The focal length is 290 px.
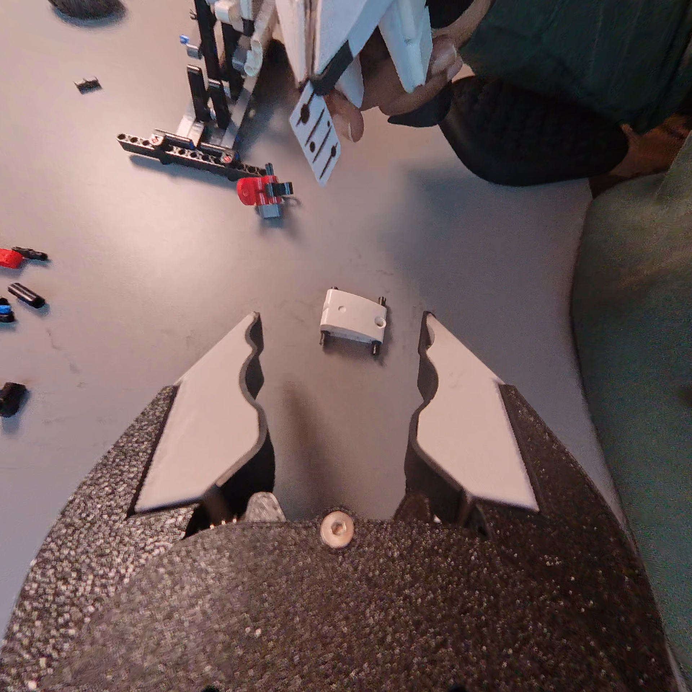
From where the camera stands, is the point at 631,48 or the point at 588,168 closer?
the point at 631,48

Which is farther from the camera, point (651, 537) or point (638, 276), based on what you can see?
point (638, 276)

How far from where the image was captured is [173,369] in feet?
0.527

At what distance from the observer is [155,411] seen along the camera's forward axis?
0.264 ft

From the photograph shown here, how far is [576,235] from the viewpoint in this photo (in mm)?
244

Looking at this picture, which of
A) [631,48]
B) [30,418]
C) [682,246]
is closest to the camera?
[30,418]

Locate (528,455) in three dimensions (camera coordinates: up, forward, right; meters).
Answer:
(-0.026, 0.070, 0.044)

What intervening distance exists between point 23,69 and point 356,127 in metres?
0.281

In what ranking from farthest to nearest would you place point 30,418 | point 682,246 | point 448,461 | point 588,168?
point 588,168 > point 682,246 > point 30,418 > point 448,461

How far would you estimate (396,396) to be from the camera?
173 mm

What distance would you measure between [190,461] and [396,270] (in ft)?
0.576

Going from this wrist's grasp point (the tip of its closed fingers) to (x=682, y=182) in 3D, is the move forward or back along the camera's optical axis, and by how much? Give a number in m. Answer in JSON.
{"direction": "forward", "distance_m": 0.044}

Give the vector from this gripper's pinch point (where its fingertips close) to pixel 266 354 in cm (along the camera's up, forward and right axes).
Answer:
(-1.9, 1.9, -4.7)

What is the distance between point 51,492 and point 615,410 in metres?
0.302

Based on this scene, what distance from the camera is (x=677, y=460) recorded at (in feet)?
0.489

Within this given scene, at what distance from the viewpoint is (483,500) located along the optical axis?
0.061 meters

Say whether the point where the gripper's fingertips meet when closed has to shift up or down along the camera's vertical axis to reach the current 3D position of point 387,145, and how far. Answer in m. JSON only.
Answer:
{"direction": "up", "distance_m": 0.158}

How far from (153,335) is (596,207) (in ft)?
1.147

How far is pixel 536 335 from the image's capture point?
0.203 metres

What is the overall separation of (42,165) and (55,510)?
21.7 cm

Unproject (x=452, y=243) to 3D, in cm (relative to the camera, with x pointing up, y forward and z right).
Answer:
(7.8, 22.2, 8.1)

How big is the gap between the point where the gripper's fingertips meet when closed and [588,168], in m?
0.286

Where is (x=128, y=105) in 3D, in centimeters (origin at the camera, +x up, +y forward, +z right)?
(18.6, 22.4, -16.8)

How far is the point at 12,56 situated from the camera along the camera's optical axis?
0.225 meters

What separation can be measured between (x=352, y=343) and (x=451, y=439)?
11.3cm

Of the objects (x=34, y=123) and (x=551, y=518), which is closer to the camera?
(x=551, y=518)

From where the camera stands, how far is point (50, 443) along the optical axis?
140 mm
